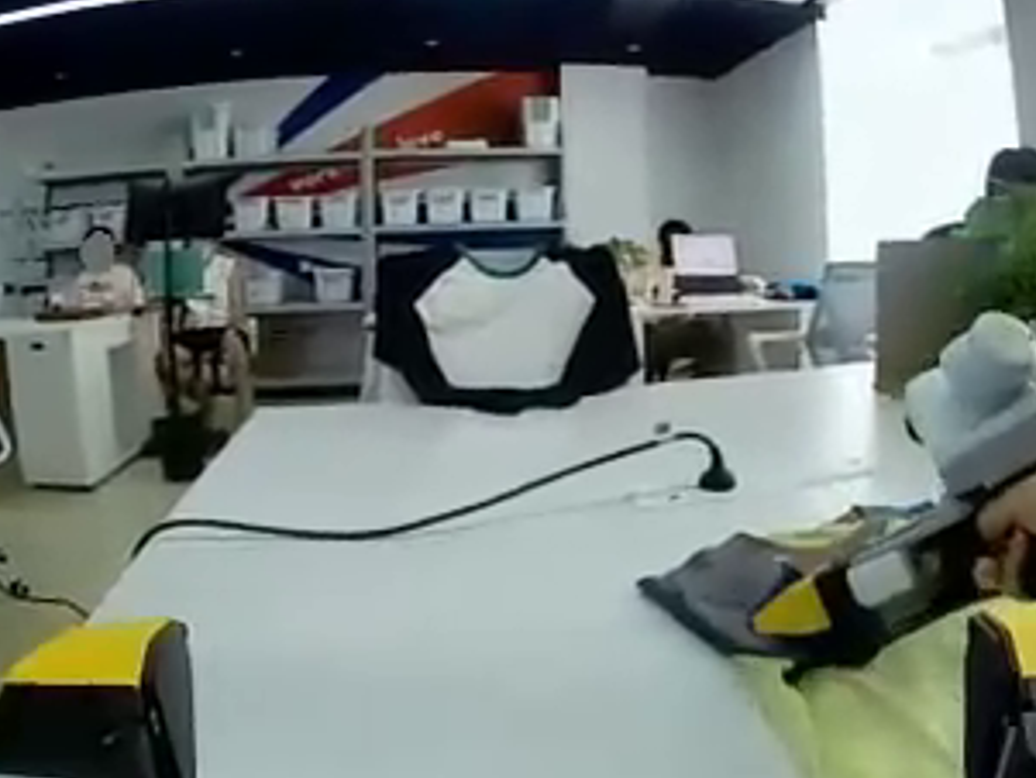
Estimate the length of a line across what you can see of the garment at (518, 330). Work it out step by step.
Actual span ≈ 46.3 cm
Endpoints: (376, 334), (630, 328)
Apparent span = √((630 − 376)² + (334 − 328)²) = 254 px
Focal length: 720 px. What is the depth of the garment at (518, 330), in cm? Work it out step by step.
Depth = focal length × actual span / apparent span = 720 × 46.3 / 254 = 131.2 cm
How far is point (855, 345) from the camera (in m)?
2.486
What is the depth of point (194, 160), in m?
4.844
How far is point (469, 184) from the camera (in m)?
5.288
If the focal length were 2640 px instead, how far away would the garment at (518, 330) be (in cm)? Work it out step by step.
Depth = focal length × actual span / apparent span = 2640 × 46.3 / 254 = 481.2 cm
